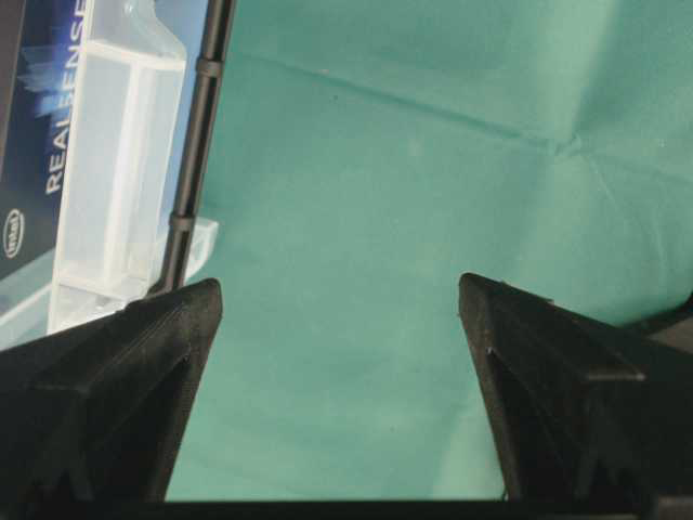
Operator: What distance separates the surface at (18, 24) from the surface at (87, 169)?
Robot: About 3.1 inches.
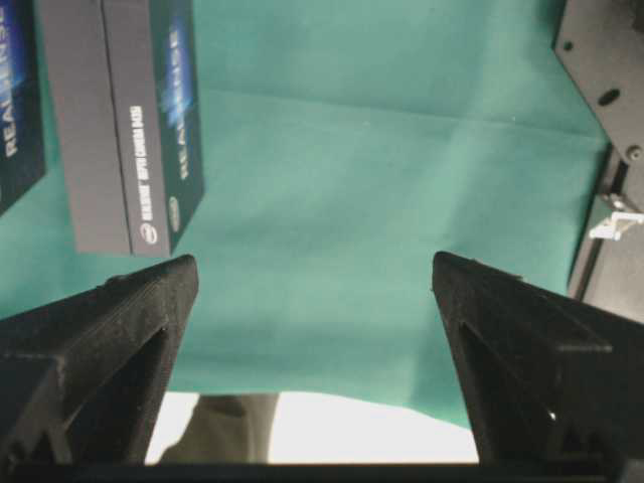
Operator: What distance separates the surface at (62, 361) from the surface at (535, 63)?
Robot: About 14.4 inches.
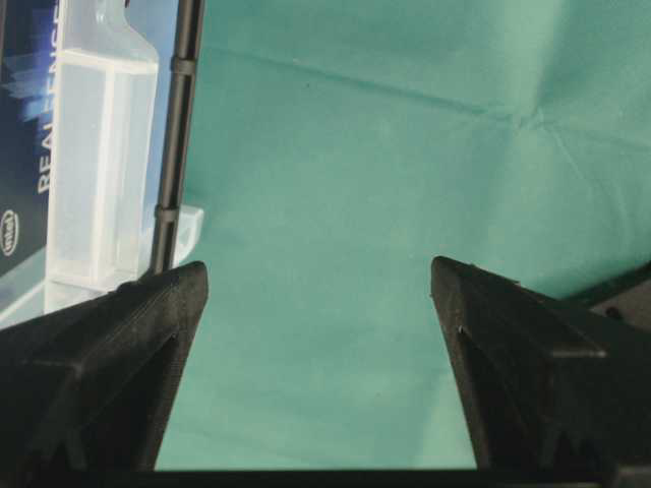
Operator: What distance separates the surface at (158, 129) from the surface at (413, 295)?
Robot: About 7.6 inches.
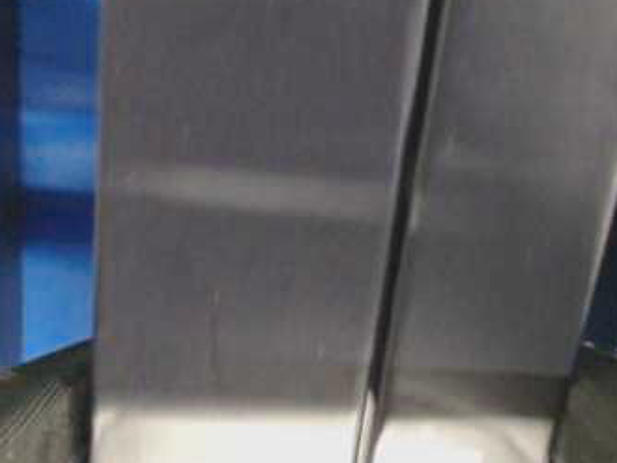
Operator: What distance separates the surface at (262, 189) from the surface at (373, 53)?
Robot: About 0.7 inches.
